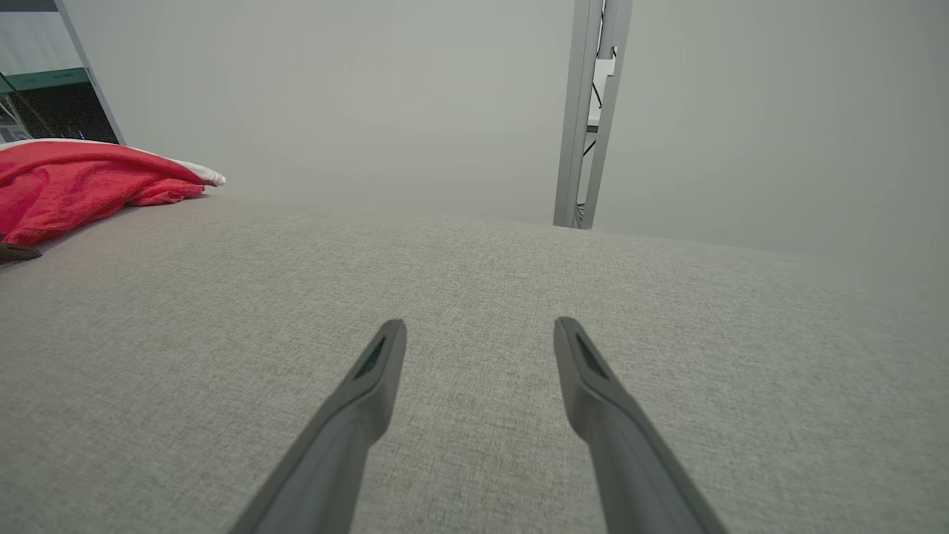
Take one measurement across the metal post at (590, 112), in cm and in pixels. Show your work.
Real size: about 6.8 cm
Opposite edges: (564, 110), (613, 115)
Size in the image = sqrt((613 - 564)^2 + (115 - 110)^2) = 49 px
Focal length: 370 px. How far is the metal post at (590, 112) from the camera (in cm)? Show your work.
Distance from the camera = focal length * real size / size in the image = 370 * 6.8 / 49 = 51.3 cm
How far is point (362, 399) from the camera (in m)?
0.07
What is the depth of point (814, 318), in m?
0.21
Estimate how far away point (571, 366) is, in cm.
8.8
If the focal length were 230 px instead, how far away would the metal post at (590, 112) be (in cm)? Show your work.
Distance from the camera = focal length * real size / size in the image = 230 * 6.8 / 49 = 31.9 cm
